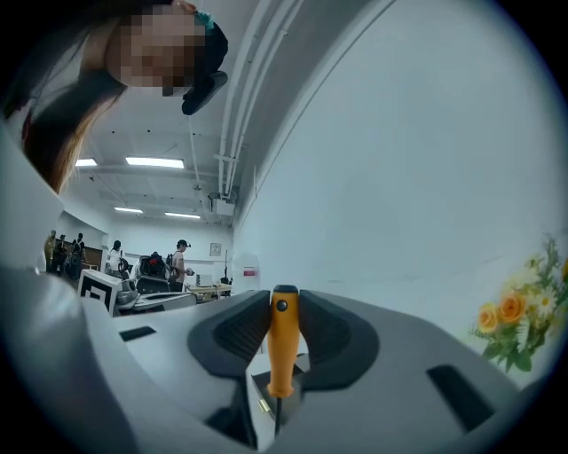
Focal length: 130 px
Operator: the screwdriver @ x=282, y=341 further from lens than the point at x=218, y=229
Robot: no
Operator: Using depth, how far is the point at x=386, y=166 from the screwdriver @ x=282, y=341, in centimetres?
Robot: They're about 44.7 cm apart.
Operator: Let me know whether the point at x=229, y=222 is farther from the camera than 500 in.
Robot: no
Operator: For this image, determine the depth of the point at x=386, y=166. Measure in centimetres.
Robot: The camera is 30.8 cm from the point at x=386, y=166.
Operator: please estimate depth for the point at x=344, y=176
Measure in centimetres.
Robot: It's roughly 45.3 cm from the lens.
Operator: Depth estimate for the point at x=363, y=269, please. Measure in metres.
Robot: Approximately 0.362 m.
